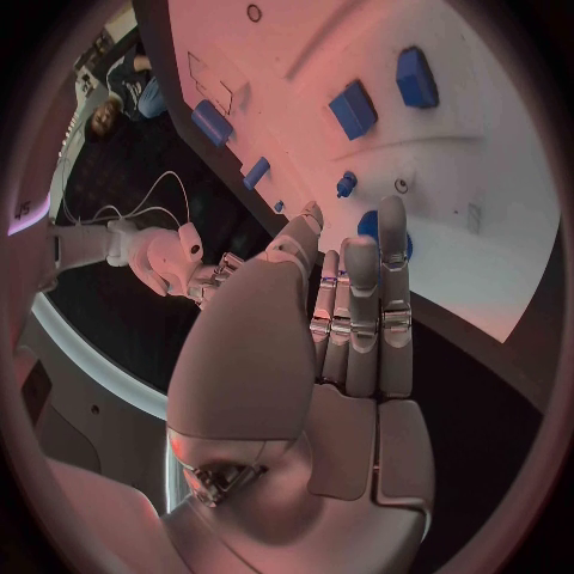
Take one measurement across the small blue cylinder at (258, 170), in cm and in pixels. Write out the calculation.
True span ≈ 3.7 cm
Edge pixels: (246, 186), (266, 160)
Span in pixels = √((266 - 246)² + (186 - 160)²) = 33 px
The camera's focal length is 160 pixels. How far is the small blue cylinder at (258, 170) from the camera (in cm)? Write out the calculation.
Distance from the camera = focal length · true span / span in pixels = 160 · 3.7 / 33 = 17.9 cm
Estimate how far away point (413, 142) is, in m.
0.065
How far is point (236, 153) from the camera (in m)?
0.254
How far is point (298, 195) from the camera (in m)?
0.218
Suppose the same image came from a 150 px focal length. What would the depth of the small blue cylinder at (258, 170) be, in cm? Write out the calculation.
Distance from the camera = focal length · true span / span in pixels = 150 · 3.7 / 33 = 16.8 cm
